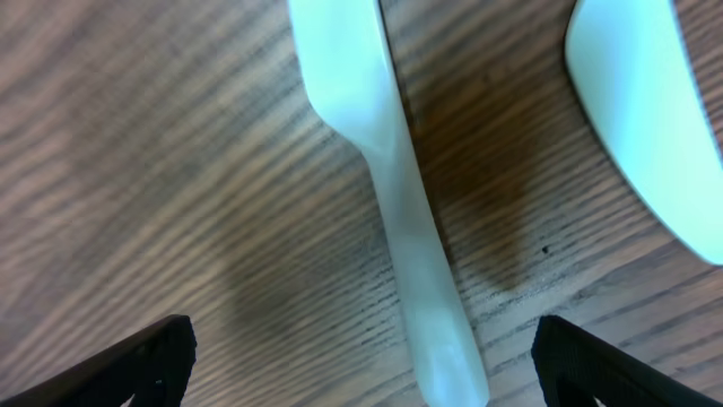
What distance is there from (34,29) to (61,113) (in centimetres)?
2.2

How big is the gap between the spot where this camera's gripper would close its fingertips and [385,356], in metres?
0.04

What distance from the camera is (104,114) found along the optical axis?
10.4cm

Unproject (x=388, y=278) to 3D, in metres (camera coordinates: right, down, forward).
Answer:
(0.009, 0.024, 0.113)

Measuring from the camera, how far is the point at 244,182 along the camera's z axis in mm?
107

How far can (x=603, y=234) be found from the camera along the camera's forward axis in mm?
102

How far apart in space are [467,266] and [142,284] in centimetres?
10.7

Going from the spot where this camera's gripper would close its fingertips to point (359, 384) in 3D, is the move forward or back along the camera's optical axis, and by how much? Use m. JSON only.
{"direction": "forward", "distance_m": 0.034}

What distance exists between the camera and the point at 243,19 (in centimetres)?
9.2

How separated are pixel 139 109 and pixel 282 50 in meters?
0.04

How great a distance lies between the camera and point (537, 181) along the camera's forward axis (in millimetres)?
99

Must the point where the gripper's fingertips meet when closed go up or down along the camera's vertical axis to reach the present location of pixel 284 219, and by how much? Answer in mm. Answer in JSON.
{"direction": "up", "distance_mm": 30}

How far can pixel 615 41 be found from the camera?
0.280ft

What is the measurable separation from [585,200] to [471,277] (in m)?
0.04

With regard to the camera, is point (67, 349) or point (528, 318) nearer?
point (528, 318)

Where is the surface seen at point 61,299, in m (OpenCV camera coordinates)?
(-0.106, 0.035, 0.130)

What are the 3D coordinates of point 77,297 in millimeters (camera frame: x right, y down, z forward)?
(-100, 34, 129)

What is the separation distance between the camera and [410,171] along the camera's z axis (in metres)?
0.10

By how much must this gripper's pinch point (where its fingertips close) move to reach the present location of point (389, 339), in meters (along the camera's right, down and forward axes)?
(0.010, 0.011, 0.027)

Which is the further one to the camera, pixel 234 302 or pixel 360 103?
pixel 234 302

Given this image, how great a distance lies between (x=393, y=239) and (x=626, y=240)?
0.07m

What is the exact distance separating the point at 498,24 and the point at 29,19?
0.12 m

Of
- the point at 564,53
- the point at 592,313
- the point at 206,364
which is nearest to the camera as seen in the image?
the point at 564,53

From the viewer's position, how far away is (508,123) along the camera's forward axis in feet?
0.31

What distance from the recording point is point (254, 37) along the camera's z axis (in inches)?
3.67

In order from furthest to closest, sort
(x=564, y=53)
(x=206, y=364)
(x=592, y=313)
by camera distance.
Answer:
(x=206, y=364)
(x=592, y=313)
(x=564, y=53)
